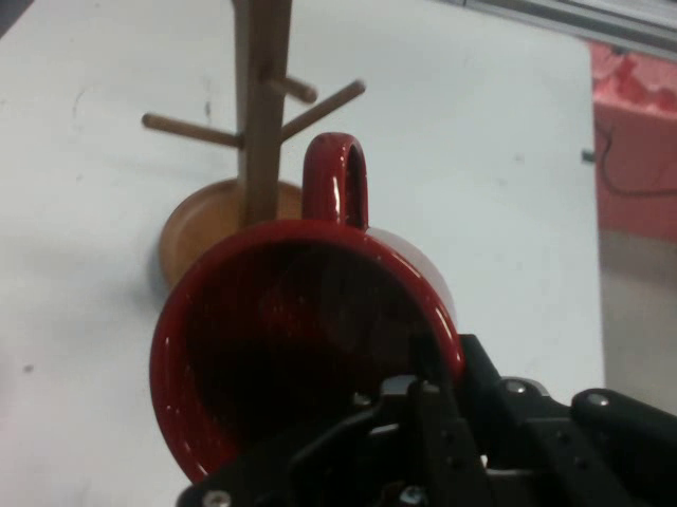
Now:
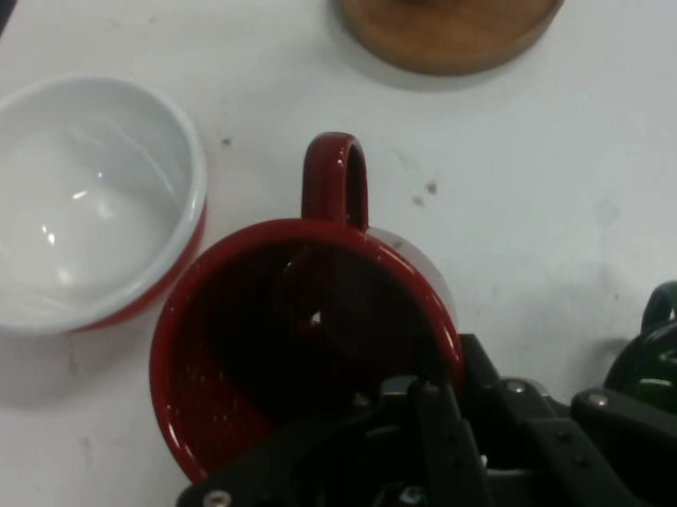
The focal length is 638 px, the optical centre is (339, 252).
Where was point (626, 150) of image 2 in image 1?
hidden
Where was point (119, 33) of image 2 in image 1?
out of view
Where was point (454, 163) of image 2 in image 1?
hidden
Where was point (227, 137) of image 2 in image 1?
[29, 367]
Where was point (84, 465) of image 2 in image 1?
out of view
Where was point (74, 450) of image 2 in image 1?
out of view
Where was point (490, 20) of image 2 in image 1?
hidden
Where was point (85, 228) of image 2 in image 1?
out of view
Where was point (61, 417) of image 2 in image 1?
out of view
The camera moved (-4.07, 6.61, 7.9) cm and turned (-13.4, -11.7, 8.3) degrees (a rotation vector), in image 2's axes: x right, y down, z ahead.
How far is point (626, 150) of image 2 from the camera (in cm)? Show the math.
In image 1: hidden, so can't triangulate
Estimated depth ≈ 37.0 cm
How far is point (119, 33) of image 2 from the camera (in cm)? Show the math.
In image 1: out of view, so can't triangulate
Estimated depth ≈ 44.7 cm
